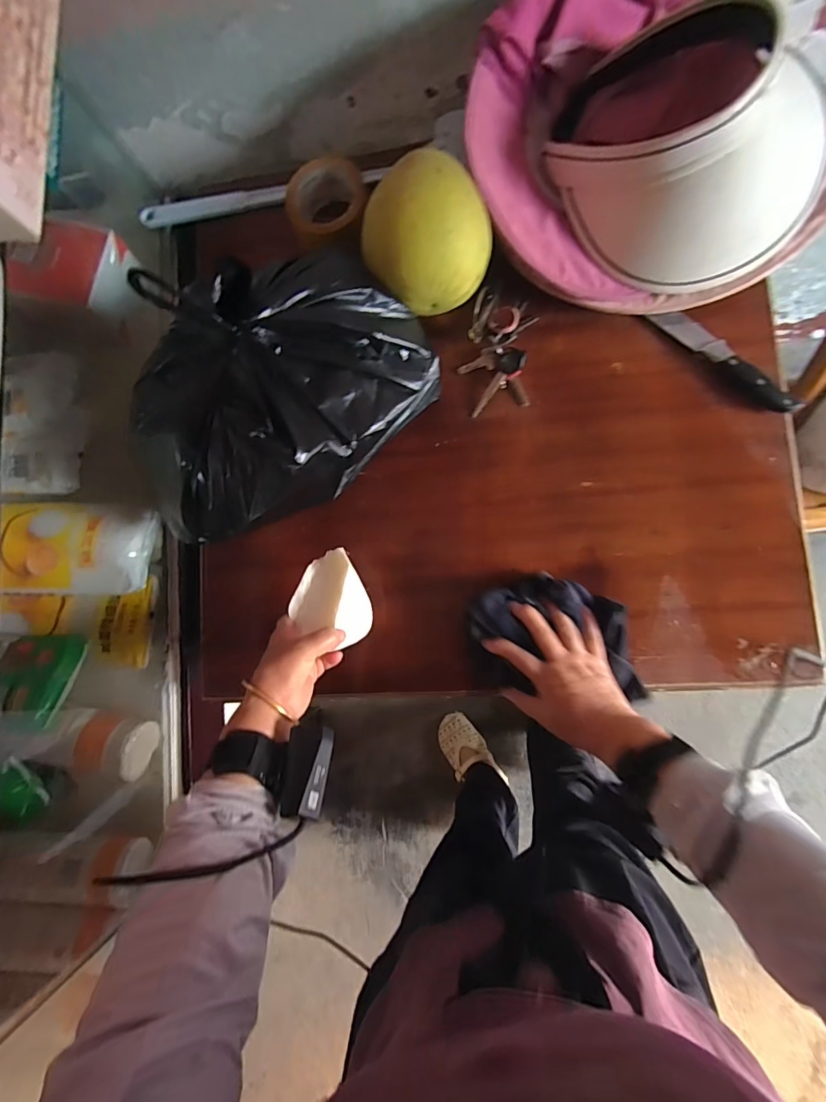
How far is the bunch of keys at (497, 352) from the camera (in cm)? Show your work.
Edge pixels: (489, 286), (475, 418)
Real size ≈ 15.6 cm
Apparent size = √((489 − 475)² + (418 − 286)²) = 133 px
Focal length ≈ 450 px
Distance = focal length × real size ÷ apparent size = 450 × 15.6 ÷ 133 = 52.8 cm
